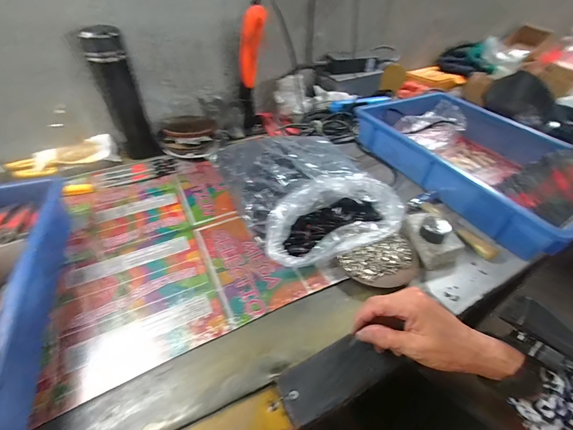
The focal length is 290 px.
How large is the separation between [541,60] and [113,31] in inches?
58.65

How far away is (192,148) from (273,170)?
0.23 meters

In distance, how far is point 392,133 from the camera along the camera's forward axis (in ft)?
1.87

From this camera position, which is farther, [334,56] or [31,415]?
[334,56]

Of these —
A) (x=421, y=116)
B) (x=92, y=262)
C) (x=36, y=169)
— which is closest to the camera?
(x=92, y=262)

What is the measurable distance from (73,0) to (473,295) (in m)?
0.75

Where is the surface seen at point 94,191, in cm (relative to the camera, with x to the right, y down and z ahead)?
(-33.7, -4.1, 50.2)

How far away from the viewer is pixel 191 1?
21.39 inches

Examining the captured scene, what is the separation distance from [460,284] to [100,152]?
2.191ft

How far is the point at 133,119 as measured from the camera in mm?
556

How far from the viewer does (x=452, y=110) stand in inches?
27.69

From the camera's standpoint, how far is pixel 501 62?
1122 mm

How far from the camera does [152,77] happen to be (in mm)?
583

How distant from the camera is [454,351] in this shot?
26.4 centimetres

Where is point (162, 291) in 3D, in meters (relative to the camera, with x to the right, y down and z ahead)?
(-0.161, 0.099, 0.370)

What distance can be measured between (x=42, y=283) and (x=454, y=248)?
21.17 inches

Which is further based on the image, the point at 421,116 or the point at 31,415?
the point at 421,116

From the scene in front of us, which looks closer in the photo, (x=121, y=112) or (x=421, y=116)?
(x=121, y=112)

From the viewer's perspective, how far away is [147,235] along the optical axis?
0.44 meters

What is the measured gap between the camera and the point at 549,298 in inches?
46.02

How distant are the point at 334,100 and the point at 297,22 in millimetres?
191

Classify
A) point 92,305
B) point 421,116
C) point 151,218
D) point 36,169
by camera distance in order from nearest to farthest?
point 92,305, point 151,218, point 36,169, point 421,116

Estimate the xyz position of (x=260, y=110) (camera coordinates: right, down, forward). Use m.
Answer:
(-0.064, -0.261, 0.713)
